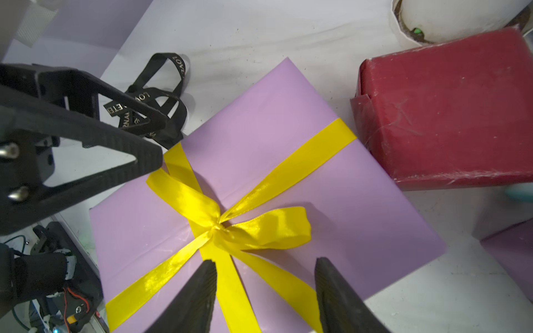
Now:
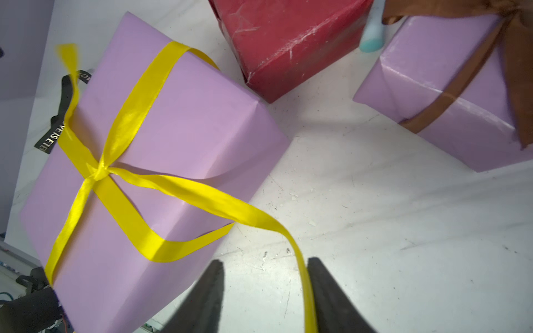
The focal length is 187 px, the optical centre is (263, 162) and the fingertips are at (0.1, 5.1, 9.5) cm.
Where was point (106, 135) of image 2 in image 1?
[227, 193]
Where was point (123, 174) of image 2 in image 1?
[262, 264]
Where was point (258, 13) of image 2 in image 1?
[426, 120]
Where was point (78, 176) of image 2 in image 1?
[178, 217]
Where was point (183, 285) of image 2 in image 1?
out of view
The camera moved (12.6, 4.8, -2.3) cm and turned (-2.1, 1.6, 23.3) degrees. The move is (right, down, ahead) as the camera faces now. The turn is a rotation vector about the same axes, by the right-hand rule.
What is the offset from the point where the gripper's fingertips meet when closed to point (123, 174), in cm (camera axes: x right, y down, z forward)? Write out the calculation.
Match in image 1: (262, 264)
Lens distortion: small
Corrected for the turn = (262, 264) rotated by (2.1, -1.6, -23.3) degrees = (295, 249)
Parallax in x = 295 − 123 = 172 px
Pixels from centre = 295 − 263 = 32 px
Depth = (focal length × move right − pixels from centre × move ahead) / parallax = (187 × 12.6 − 32 × (-2.3)) / 172 = (2356.2 − (-73.6)) / 172 = 2429.8 / 172 = 14.1 cm
Right of the camera = (x − centre x) × depth / focal length = (123 − 263) × 14.1 / 187 = -10.6 cm
Down from the camera = (y − centre y) × depth / focal length = (174 − 162) × 14.1 / 187 = 0.9 cm
From the fingertips = (right, down, depth) − fingertips = (-10.6, 0.9, 14.1) − (0.1, 5.1, 9.5) = (-10.7, -4.2, 4.6) cm
Between the fingers? no
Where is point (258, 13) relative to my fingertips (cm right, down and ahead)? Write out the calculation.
Match in image 1: (426, 120)
Lens distortion: small
Corrected for the turn = (426, 120) rotated by (2.1, -1.6, -23.3) degrees = (389, 54)
Parallax in x = 389 − 258 = 131 px
Pixels from centre = 389 − 263 = 126 px
Depth = (focal length × move right − pixels from centre × move ahead) / parallax = (187 × 12.6 − 126 × (-2.3)) / 131 = (2356.2 − (-289.8)) / 131 = 2646 / 131 = 20.2 cm
Right of the camera ≈ -0.5 cm
Down from the camera ≈ -15.1 cm
From the fingertips = (right, down, depth) − fingertips = (-0.5, -15.1, 20.2) − (0.1, 5.1, 9.5) = (-0.6, -20.2, 10.7) cm
Between the fingers? no
